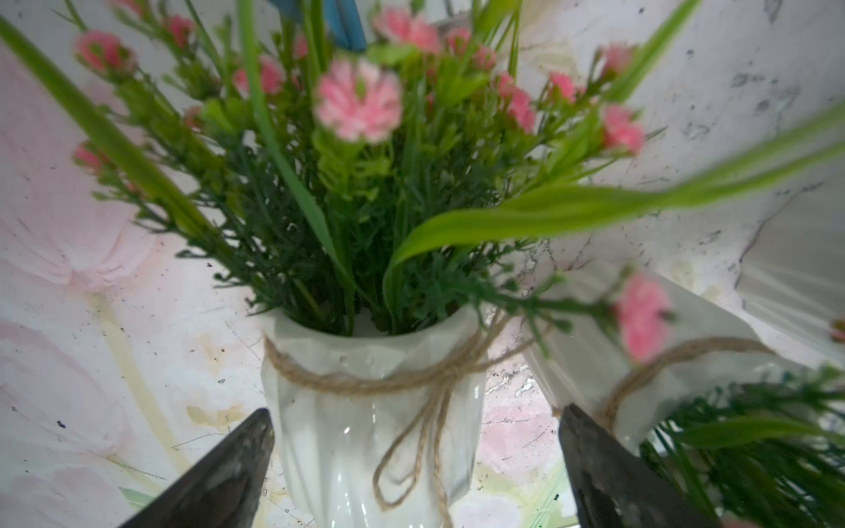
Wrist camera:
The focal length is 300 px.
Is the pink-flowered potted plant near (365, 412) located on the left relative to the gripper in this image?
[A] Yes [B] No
[A] Yes
